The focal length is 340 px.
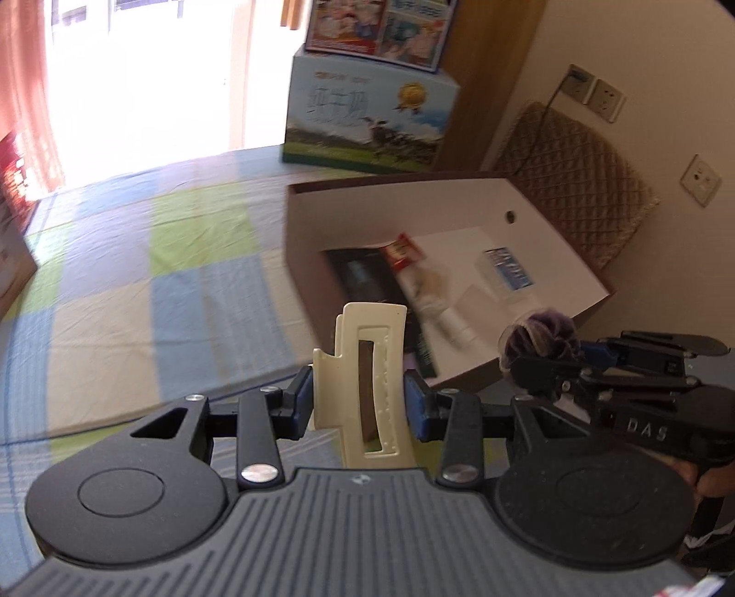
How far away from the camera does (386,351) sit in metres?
0.152

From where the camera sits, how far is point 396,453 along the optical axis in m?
0.133

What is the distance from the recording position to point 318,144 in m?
0.555

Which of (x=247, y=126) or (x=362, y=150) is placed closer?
(x=362, y=150)

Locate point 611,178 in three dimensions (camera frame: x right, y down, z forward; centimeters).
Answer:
(56.6, -25.6, 59.1)

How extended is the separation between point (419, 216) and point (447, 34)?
1.062 feet

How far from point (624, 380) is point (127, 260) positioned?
1.681 feet

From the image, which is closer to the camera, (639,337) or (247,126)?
(639,337)

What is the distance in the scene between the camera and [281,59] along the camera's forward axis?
130.9 centimetres

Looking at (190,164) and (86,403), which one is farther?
(190,164)

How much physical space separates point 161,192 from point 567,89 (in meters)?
0.939

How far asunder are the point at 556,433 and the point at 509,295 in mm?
398

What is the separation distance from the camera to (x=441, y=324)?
1.303 feet

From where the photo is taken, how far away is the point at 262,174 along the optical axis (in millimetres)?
545

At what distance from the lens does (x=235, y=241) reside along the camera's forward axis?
17.17 inches

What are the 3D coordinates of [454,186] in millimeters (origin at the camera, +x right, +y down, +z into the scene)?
(129, -147, 447)

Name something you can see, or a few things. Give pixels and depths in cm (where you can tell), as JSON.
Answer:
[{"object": "milk carton box", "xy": [368, 115], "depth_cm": 51.5}, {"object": "open box", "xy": [299, 239], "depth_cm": 33.6}, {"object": "counter", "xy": [138, 276], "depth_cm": 36.7}, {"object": "cream hair clip", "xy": [368, 368]}]

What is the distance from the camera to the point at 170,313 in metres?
0.347
